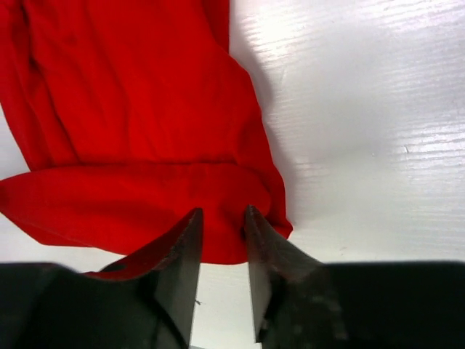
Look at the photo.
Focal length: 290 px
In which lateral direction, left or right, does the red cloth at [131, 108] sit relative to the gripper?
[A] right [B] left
B
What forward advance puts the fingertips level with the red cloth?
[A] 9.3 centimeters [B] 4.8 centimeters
A
